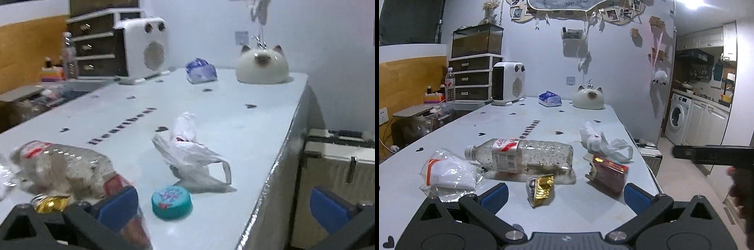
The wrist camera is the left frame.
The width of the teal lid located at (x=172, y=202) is 1.9 inches.
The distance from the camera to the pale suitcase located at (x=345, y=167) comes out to 31.3 inches.
